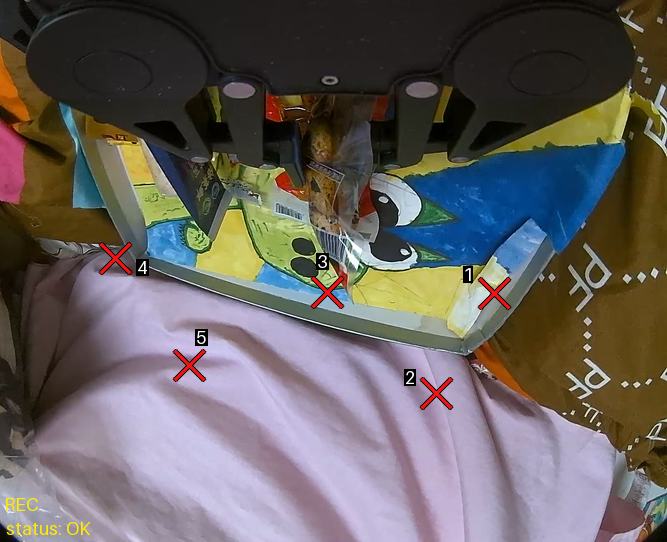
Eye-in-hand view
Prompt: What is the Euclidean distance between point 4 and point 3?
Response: I get 267 millimetres.

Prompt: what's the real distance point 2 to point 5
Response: I get 240 millimetres.

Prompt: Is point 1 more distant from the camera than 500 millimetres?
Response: No

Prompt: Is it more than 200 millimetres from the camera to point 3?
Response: Yes

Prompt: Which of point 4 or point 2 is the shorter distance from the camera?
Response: Point 2 is nearer.

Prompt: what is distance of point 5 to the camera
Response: Approximately 278 millimetres.

